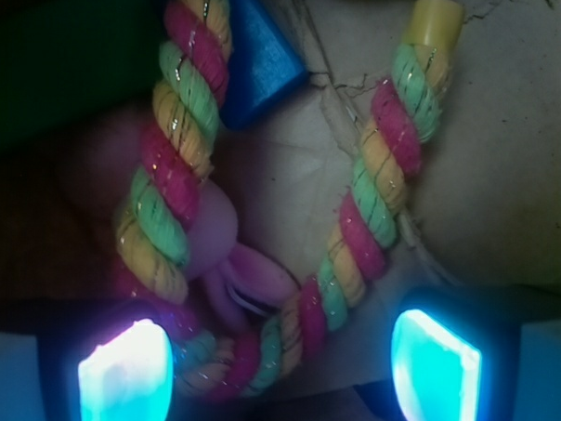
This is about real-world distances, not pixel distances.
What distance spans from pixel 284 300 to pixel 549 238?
86 millimetres

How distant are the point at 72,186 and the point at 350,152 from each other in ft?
0.279

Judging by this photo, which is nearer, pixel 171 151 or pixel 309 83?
pixel 171 151

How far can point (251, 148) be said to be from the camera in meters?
0.100

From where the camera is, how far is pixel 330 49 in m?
0.093

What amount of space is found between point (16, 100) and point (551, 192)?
150 mm

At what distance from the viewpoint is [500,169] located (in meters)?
0.094

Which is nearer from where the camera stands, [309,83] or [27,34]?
[27,34]

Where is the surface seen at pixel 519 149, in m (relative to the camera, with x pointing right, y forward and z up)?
(0.074, 0.092, 0.019)

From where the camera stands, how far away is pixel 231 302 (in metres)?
0.099

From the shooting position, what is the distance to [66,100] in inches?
2.74

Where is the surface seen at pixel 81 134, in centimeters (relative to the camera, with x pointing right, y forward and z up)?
(-5.6, 8.2, 2.2)

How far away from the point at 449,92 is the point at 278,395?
11.8 cm

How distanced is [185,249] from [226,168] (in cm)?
3.8

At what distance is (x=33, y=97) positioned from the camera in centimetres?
6.6

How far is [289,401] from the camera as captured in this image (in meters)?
0.109

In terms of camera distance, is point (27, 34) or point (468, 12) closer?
point (27, 34)

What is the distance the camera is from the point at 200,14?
6.8 cm

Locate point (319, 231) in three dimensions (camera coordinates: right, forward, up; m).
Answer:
(0.013, 0.103, -0.007)

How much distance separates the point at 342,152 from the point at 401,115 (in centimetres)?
2.5

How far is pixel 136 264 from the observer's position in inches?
2.61
